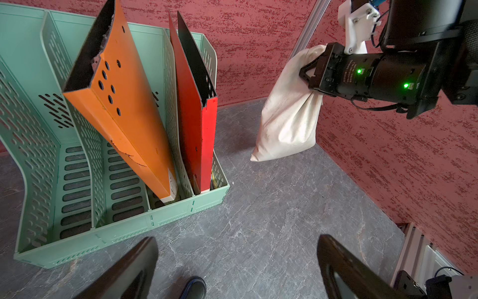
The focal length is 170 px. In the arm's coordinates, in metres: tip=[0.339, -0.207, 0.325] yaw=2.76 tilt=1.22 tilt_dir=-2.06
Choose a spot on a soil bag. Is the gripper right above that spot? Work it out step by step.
Soil bag: at (287, 116)
Spot straight below the gripper: (192, 287)
Error right in the picture ≈ 0.128 m
Error up in the picture ≈ 0.245 m
Picture right, in the arm's axes = (cos(yaw), sin(yaw)) = (cos(2.76), sin(2.76)) = (-0.928, 0.372)
Picture up, in the arm's axes = (-sin(yaw), cos(yaw)) = (-0.372, -0.928)
Move = error right * picture right + error up * picture up = 0.128 * (-0.928, 0.372) + 0.245 * (-0.372, -0.928) = (-0.210, -0.180) m
Target = tip + move = (0.339, -0.207) + (-0.210, -0.180) = (0.129, -0.387) m
Distance to move = sqrt((-0.210)^2 + (-0.180)^2) = 0.277 m
Lined up (within 0.02 m)? 0.277 >= 0.02, so no
